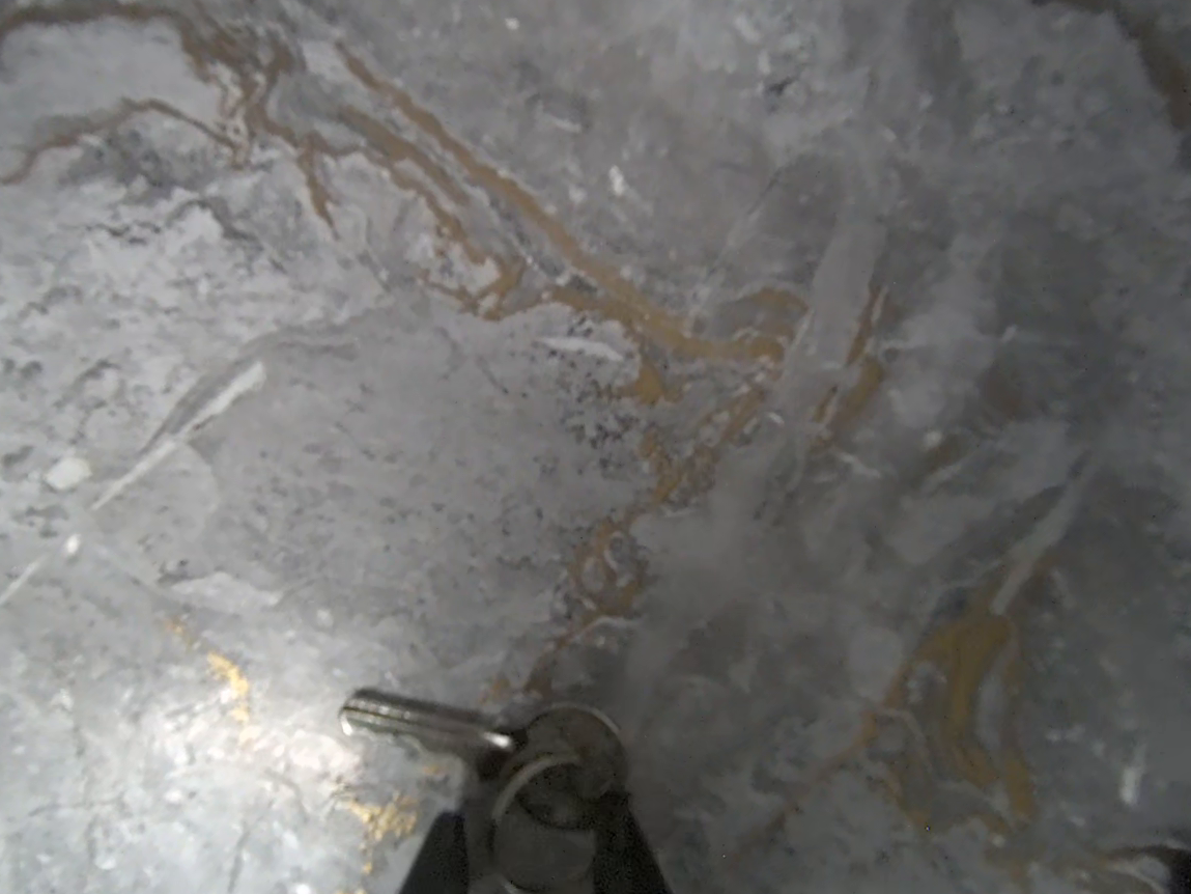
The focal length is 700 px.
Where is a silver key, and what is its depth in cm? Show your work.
Location: (453, 730)
Edge pixels: (343, 705), (518, 747)
Span in the image = sqrt((518 - 343)^2 + (747 - 705)^2) = 180 px
Physical span ≈ 2.5 cm
Distance from the camera = focal length * physical span / span in the image = 700 * 2.5 / 180 = 9.7 cm
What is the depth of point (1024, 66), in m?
0.085
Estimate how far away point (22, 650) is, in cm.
9.8
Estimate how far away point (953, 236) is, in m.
0.087
